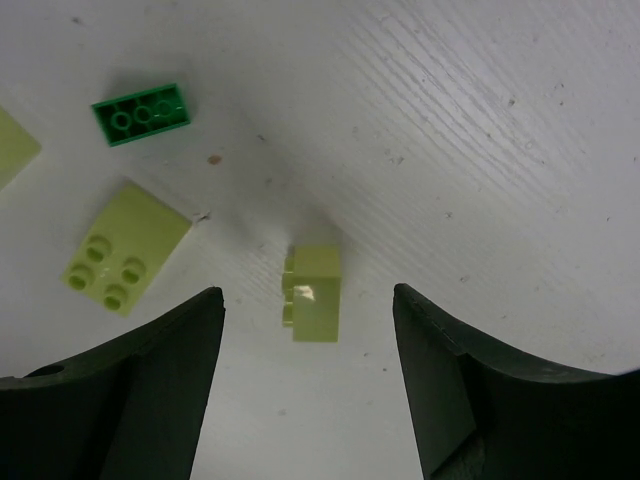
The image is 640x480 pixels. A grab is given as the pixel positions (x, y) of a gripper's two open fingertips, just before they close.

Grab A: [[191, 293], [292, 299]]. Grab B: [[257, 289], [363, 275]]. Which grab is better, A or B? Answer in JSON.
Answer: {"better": "B", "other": "finger_hits_object"}

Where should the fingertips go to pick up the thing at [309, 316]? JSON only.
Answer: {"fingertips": [[259, 282], [359, 283]]}

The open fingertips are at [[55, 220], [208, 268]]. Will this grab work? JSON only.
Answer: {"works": true}

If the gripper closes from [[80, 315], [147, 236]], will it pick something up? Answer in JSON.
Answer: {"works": false, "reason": "finger_hits_object"}

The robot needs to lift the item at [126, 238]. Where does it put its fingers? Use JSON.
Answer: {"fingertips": [[74, 214], [184, 281]]}

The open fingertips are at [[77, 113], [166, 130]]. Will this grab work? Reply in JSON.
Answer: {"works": false, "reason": "finger_hits_object"}

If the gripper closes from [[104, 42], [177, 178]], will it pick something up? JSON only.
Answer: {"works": true}

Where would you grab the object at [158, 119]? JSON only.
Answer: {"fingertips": [[131, 61], [170, 159]]}

